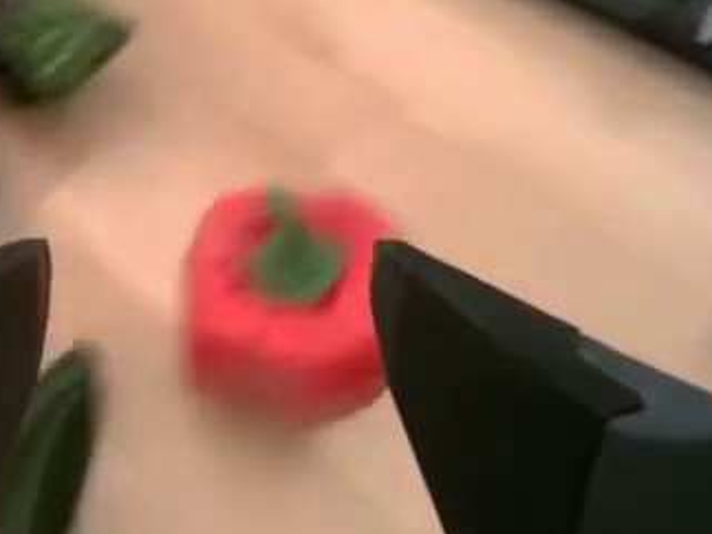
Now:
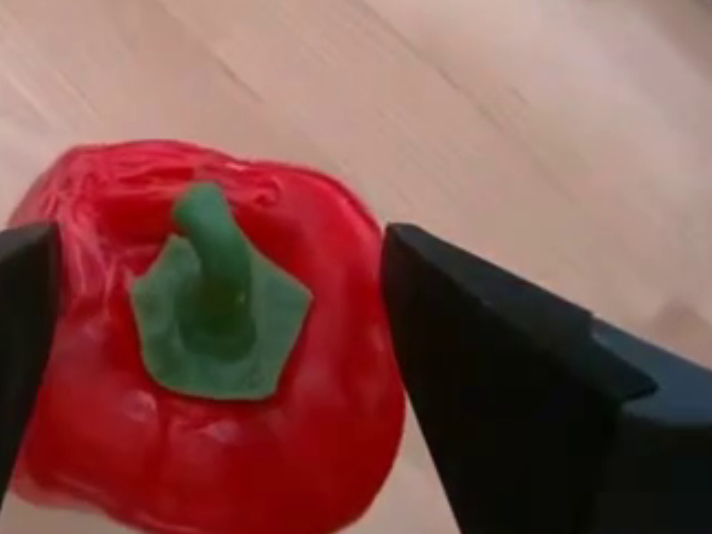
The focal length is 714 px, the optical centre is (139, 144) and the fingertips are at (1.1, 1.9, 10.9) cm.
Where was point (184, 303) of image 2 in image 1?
[276, 256]
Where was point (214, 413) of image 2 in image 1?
[291, 311]
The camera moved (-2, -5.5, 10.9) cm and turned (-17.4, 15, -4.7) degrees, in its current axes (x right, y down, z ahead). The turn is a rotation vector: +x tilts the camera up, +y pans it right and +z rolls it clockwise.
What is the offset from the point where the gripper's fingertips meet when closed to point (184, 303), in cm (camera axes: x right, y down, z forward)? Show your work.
Match in image 1: (276, 256)
Lens distortion: small
Without the rotation = (276, 256) rotated by (17.4, -15, 4.7) degrees = (85, 39)
Parallax in y = 39 - 303 = -264 px
Pixels from centre = 39 - 144 = -105 px
Depth = (focal length * move down - pixels from centre * move ahead) / parallax = (714 * (-5.5) - (-105) * 10.9) / (-264) = (-3927 - (-1144.5)) / (-264) = -2782.5 / (-264) = 10.5 cm
Right of the camera = (x - centre x) * depth / focal length = (184 - 139) * 10.5 / 714 = 0.7 cm
Down from the camera = (y - centre y) * depth / focal length = (303 - 144) * 10.5 / 714 = 2.3 cm
From the fingertips = (right, down, depth) - fingertips = (0.7, 2.3, 10.5) - (1.1, 1.9, 10.9) = (-0.4, 0.4, -0.4) cm
Between the fingers? yes
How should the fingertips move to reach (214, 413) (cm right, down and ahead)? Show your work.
Match in image 1: (291, 311)
Lens distortion: small
Without the rotation = (291, 311) rotated by (17.4, -15, 4.7) degrees = (94, 93)
Parallax in y = 93 - 413 = -320 px
Pixels from centre = 93 - 144 = -51 px
Depth = (focal length * move down - pixels from centre * move ahead) / parallax = (714 * (-5.5) - (-51) * 10.9) / (-320) = (-3927 - (-555.9)) / (-320) = -3371.1 / (-320) = 10.5 cm
Right of the camera = (x - centre x) * depth / focal length = (214 - 139) * 10.5 / 714 = 1.1 cm
Down from the camera = (y - centre y) * depth / focal length = (413 - 144) * 10.5 / 714 = 4.0 cm
From the fingertips = (right, down, depth) - fingertips = (1.1, 4.0, 10.5) - (1.1, 1.9, 10.9) = (0.0, 2.1, -0.4) cm
Between the fingers? no
